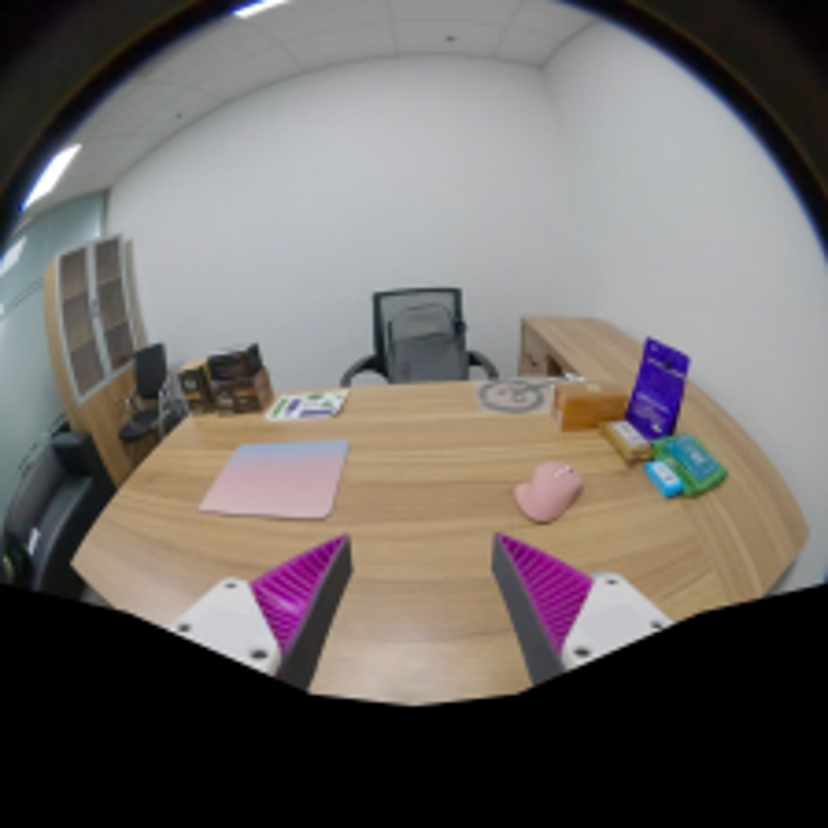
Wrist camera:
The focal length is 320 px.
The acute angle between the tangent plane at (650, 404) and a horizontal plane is 76°.
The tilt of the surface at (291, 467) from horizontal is 2°.
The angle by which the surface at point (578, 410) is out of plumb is 3°.
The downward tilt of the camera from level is 29°.
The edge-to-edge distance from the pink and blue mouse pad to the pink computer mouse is 28.0 centimeters.
